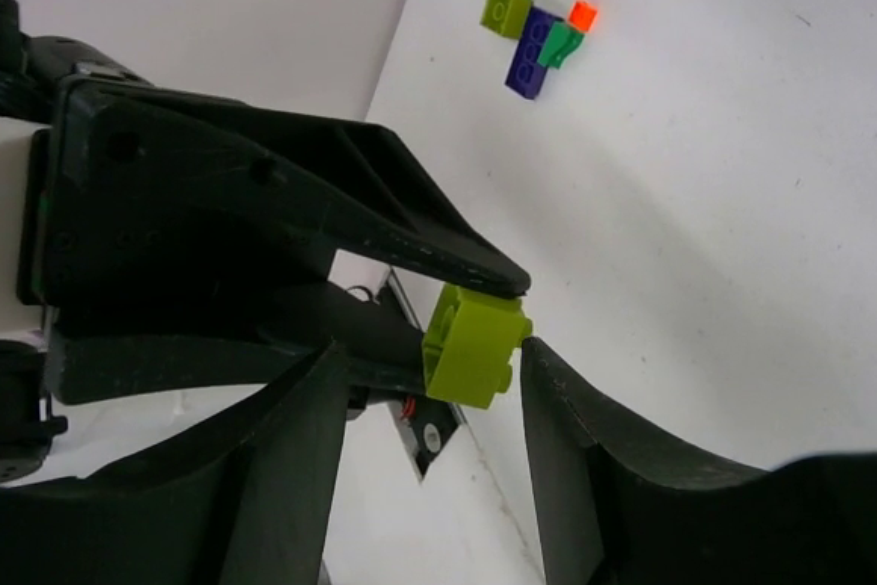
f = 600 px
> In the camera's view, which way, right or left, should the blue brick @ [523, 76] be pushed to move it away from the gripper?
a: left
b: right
b
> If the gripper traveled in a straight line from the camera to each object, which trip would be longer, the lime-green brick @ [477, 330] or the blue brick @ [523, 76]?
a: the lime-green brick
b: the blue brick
b
